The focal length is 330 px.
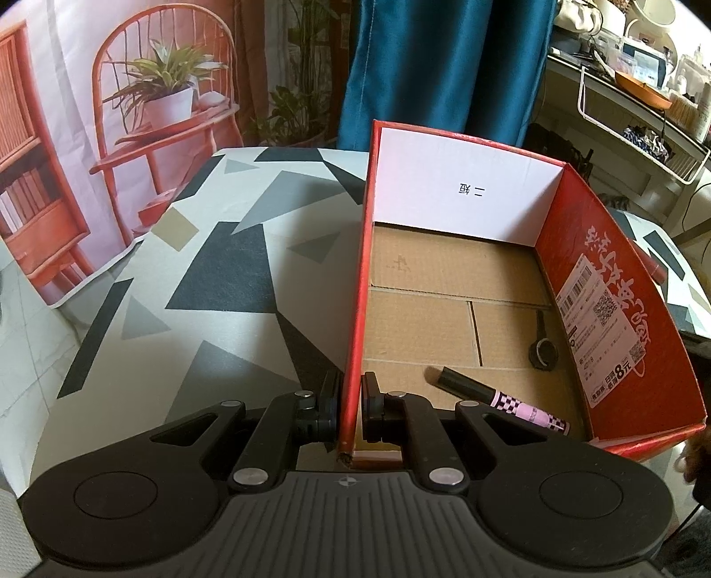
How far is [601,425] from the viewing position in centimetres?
20.1

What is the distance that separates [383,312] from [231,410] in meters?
0.218

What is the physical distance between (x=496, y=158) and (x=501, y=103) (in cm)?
28.0

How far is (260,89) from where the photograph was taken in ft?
2.769

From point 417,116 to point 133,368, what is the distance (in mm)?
532

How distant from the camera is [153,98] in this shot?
0.603 metres

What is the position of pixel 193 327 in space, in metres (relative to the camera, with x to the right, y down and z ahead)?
(-0.144, 0.025, 0.274)

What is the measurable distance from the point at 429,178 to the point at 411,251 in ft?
0.271

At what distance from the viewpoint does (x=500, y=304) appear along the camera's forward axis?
31.4cm

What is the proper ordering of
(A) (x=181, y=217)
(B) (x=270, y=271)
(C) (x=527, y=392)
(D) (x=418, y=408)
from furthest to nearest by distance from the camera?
1. (A) (x=181, y=217)
2. (B) (x=270, y=271)
3. (C) (x=527, y=392)
4. (D) (x=418, y=408)

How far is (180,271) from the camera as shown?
31.7 centimetres

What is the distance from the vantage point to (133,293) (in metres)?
0.293

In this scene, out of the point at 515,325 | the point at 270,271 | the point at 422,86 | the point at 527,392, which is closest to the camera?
the point at 527,392

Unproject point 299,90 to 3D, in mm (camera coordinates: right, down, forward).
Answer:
(-180, -720, 953)

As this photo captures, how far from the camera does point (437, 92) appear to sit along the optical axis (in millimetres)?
436

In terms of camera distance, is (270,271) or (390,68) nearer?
(270,271)

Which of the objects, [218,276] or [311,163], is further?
[311,163]

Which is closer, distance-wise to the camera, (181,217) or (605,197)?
(181,217)

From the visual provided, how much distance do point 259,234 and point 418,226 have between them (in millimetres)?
183

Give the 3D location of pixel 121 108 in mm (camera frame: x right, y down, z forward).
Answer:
(-555, -463, 550)

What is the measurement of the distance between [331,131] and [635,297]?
121.2 cm

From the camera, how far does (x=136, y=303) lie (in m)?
0.286

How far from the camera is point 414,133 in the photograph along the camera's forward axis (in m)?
0.299
